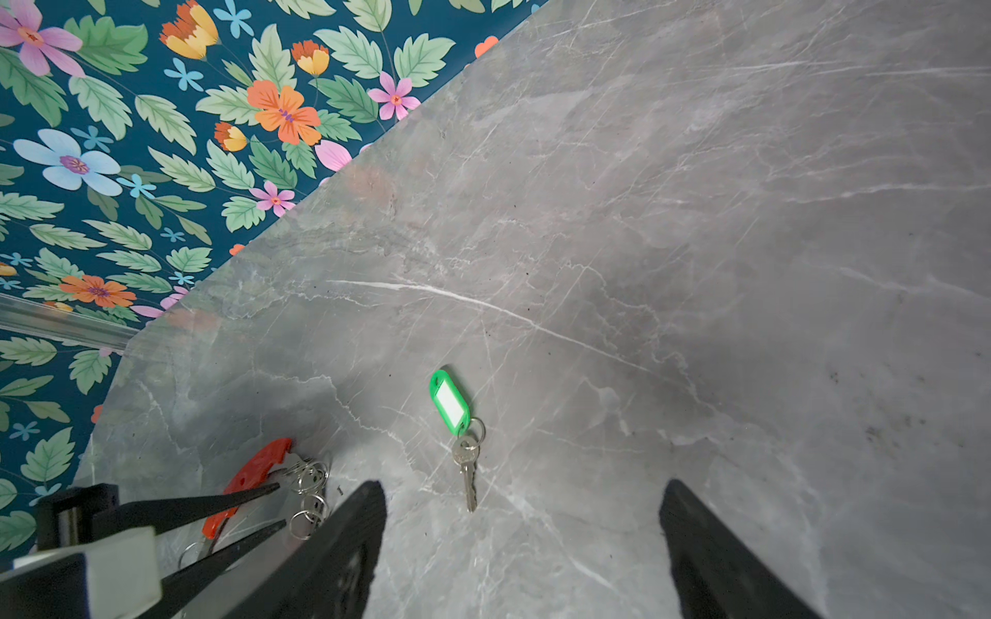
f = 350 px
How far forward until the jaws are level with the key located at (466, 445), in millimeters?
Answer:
Approximately 97 millimetres.
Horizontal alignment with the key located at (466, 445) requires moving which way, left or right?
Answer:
Left.
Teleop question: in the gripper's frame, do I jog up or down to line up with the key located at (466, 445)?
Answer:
Down.
